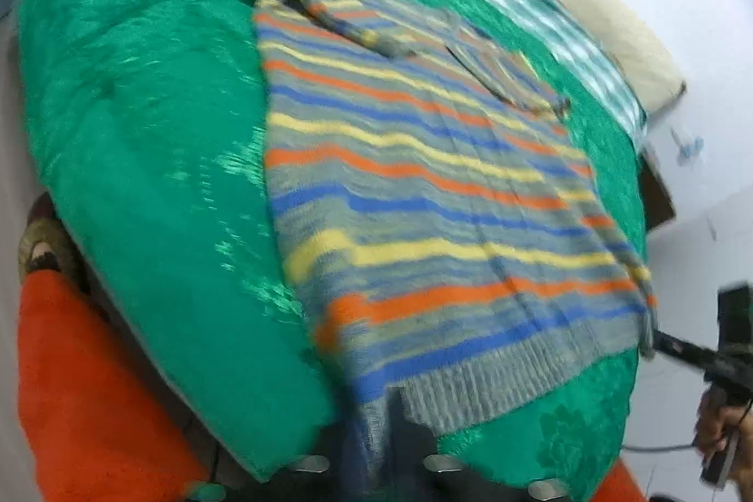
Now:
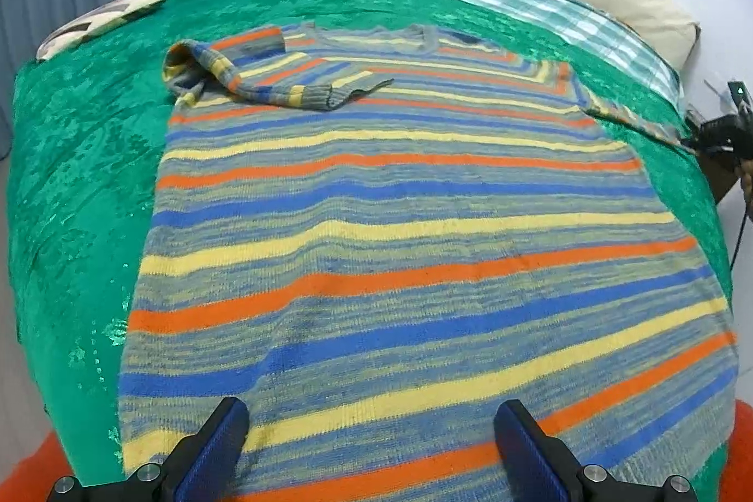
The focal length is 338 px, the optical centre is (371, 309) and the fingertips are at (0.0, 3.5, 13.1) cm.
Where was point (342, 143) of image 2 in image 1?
[405, 86]
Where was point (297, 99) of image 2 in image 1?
[370, 41]
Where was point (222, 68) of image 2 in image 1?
out of view
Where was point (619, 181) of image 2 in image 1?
[576, 178]
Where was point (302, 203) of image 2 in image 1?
[383, 117]
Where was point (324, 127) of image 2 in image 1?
[389, 69]
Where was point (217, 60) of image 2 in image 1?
out of view
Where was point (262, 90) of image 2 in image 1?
[342, 23]
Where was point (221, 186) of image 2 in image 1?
[321, 84]
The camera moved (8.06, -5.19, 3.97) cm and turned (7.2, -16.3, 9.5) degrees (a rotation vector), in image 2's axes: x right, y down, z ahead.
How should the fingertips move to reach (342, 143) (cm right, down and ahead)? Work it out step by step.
In image 1: (405, 86)
Lens distortion: large, but it mostly cancels out here
With the camera's turn undone = (405, 86) rotated by (-7.2, 16.3, -9.5) degrees = (466, 122)
Shift in x = 466 - 342 = 124 px
Pixels from centre = 466 - 371 = 95 px
Depth = (focal length · move right - pixels from centre · move ahead) / shift = (338 · 8.06 - 95 · 3.97) / 124 = (2724.28 - 377.15) / 124 = 2347.13 / 124 = 18.9 cm
Right of the camera ≈ -1.8 cm
Down from the camera ≈ -10.2 cm
From the fingertips = (right, down, depth) - fingertips = (-1.8, -10.2, 18.9) - (0.0, 3.5, 13.1) = (-1.8, -13.7, 5.8) cm
Between the fingers? no
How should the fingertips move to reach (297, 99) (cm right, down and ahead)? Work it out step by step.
In image 1: (370, 41)
Lens distortion: large, but it mostly cancels out here
With the camera's turn undone = (370, 41) rotated by (-7.2, 16.3, -9.5) degrees = (425, 95)
Shift in x = 425 - 297 = 128 px
Pixels from centre = 425 - 371 = 54 px
Depth = (focal length · move right - pixels from centre · move ahead) / shift = (338 · 8.06 - 54 · 3.97) / 128 = (2724.28 - 214.38) / 128 = 2509.9 / 128 = 19.6 cm
Right of the camera ≈ -5.1 cm
Down from the camera ≈ -14.5 cm
From the fingertips = (right, down, depth) - fingertips = (-5.1, -14.5, 19.6) - (0.0, 3.5, 13.1) = (-5.1, -18.0, 6.5) cm
Between the fingers? no
